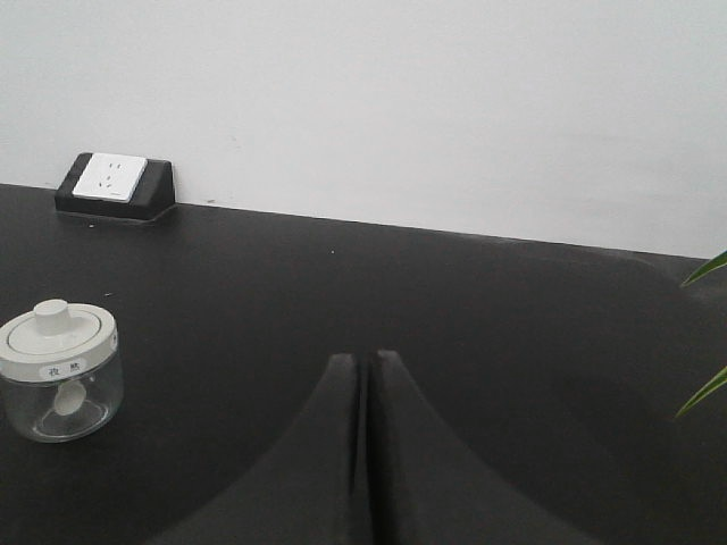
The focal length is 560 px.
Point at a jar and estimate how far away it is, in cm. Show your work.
Position in the image: (60, 370)
Edge pixels: (61, 300), (61, 442)
Apparent size = 442 - 300 = 142 px
Real size: about 10.5 cm
Depth = focal length * real size / apparent size = 560 * 10.5 / 142 = 41.4 cm
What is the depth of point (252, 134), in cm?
84.7
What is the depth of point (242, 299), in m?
0.636
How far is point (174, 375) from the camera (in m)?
0.501
